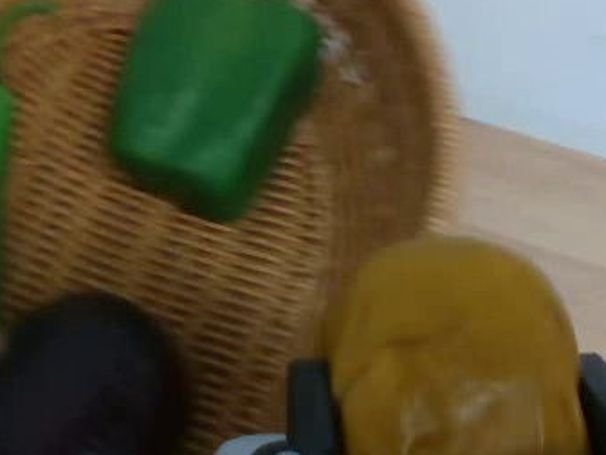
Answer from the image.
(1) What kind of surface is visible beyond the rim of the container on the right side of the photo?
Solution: A light wood-like surface.
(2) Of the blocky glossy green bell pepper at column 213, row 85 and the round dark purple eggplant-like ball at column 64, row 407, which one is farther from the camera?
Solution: The blocky glossy green bell pepper is farther.
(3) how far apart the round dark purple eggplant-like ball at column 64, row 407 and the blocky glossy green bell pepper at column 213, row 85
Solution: Best guess: 12.9 centimeters.
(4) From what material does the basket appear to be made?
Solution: Woven wicker or a similar material.
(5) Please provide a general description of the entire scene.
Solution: A woven basket holds a glossy green item resembling a bell pepper and a dark, rounded object, with a sliver of bright green at the left edge. In the lower right, a rounded, brownish-yellow object appears close to the camera between dark gripper fingers. The image is somewhat blurry, and a pale area is visible in the upper right corner.
